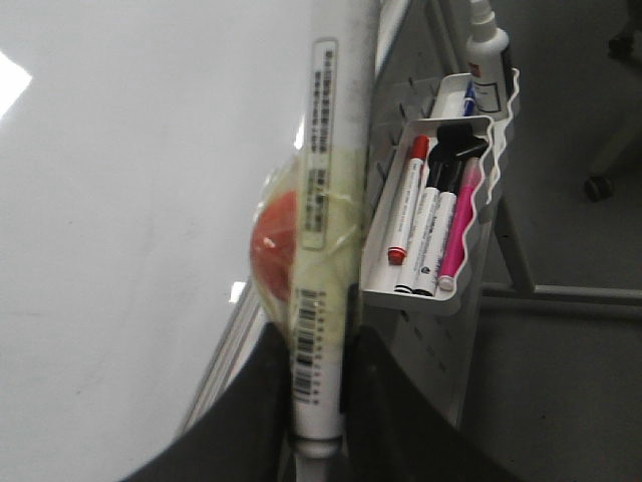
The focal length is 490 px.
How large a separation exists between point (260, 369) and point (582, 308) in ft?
3.66

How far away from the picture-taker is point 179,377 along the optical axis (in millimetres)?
208

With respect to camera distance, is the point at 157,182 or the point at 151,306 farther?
the point at 157,182

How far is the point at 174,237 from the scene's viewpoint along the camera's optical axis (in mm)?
231

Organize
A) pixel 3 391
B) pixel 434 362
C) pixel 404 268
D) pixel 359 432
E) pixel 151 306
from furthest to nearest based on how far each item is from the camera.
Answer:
pixel 434 362 > pixel 404 268 > pixel 151 306 > pixel 3 391 > pixel 359 432

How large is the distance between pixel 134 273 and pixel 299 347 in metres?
0.14

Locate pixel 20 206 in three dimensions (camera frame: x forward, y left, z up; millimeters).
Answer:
(215, 129, 6)

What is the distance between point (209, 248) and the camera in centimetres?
23.5

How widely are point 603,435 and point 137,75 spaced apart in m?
0.99

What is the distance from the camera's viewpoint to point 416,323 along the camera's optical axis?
52.1cm

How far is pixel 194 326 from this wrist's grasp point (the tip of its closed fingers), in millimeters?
117

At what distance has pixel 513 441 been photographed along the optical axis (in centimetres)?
95.4

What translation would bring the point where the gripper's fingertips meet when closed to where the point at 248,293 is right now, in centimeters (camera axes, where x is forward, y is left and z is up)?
(11.6, 3.4, -0.1)

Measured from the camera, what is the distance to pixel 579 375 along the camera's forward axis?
0.97 m

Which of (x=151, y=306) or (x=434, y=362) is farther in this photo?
(x=434, y=362)

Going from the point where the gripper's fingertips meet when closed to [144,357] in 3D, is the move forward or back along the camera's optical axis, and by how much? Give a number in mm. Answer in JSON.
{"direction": "forward", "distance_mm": 91}

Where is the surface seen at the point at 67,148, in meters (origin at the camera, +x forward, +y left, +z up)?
(0.232, 0.118, 0.034)

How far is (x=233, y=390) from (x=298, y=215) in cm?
3.4

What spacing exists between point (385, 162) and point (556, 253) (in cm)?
83.9

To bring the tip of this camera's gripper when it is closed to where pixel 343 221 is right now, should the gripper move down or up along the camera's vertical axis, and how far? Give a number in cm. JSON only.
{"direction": "up", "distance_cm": 3.3}

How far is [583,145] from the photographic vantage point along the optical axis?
1.30 m

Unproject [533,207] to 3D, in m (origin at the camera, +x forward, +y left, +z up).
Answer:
(1.242, -0.529, 0.034)

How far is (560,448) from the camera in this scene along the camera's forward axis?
35.95 inches

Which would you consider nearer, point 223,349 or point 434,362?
point 223,349

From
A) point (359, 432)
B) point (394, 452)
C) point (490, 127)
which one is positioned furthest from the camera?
point (490, 127)

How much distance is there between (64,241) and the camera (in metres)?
0.21

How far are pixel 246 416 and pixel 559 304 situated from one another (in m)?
1.13
